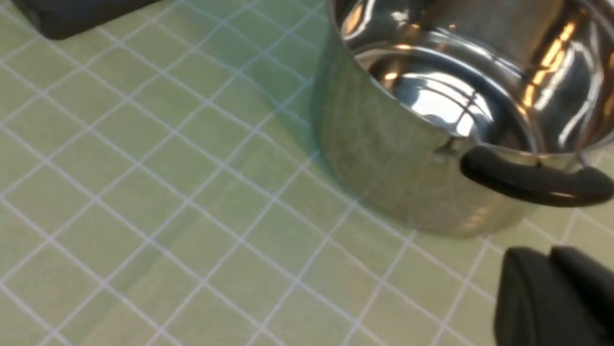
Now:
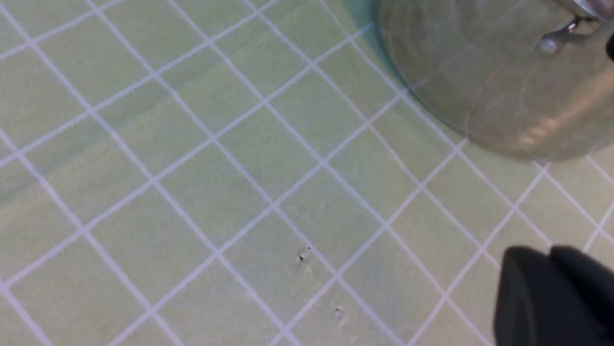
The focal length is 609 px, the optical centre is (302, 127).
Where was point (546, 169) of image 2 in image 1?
[488, 241]
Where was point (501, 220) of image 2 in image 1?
[456, 294]
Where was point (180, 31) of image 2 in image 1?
[163, 199]
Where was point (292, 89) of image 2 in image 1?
[261, 223]
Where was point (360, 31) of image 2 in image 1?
[310, 159]
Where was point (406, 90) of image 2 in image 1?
[356, 200]
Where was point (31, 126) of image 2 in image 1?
[59, 308]
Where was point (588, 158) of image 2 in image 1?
[525, 222]
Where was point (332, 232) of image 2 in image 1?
[313, 339]
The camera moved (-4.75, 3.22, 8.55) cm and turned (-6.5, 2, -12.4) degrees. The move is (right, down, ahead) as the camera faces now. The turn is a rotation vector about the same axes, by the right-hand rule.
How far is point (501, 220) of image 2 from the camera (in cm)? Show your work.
In image 1: (456, 294)
Lens distortion: small
Without the rotation = (456, 294) rotated by (6.5, -2, 12.4) degrees = (399, 247)
Shift in x = 399 − 501 = -102 px
Pixels from centre = 399 − 302 = 97 px
Depth = (focal length × move right − pixels from centre × move ahead) ÷ shift = (609 × (-4.75) − 97 × 8.55) ÷ (-102) = (-2892.75 − 829.35) ÷ (-102) = -3722.1 ÷ (-102) = 36.5 cm
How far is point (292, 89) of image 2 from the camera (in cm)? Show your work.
In image 1: (261, 223)
Lens distortion: small
Without the rotation = (261, 223) rotated by (6.5, -2, 12.4) degrees = (228, 141)
Shift in x = 228 − 292 = -64 px
Pixels from centre = 228 − 302 = -74 px
Depth = (focal length × move right − pixels from centre × move ahead) ÷ shift = (609 × (-4.75) − (-74) × 8.55) ÷ (-64) = (-2892.75 − (-632.7)) ÷ (-64) = -2260.05 ÷ (-64) = 35.3 cm
